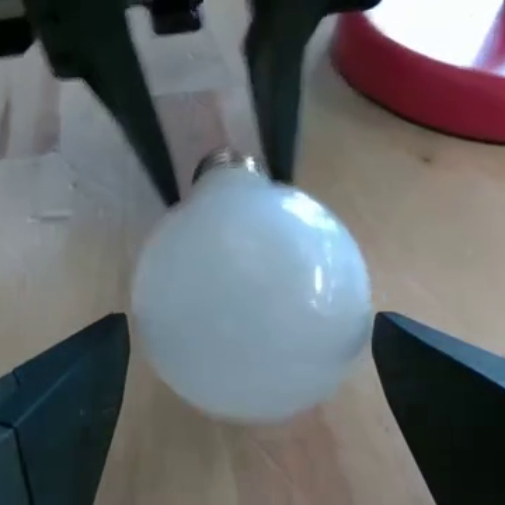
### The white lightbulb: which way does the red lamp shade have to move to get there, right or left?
Left.

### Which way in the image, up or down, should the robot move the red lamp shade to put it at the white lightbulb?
Down.

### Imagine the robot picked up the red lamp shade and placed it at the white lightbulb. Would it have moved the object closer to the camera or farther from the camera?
Closer.

